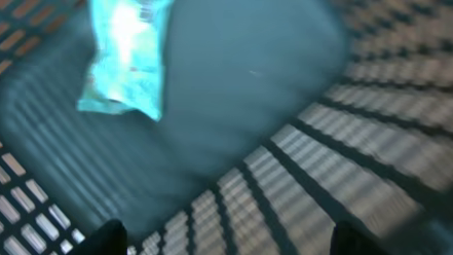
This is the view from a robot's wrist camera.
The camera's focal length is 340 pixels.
Measure the sideways offset of the pale mint-green crinkly packet seen at (123, 87) from the jaws.
1: 10 centimeters left 2: 10 centimeters right
Answer: 1
if the hand moves 50 centimeters straight ahead, does it still fall short of the pale mint-green crinkly packet seen at (123, 87)
1: Yes 2: No
Answer: 2
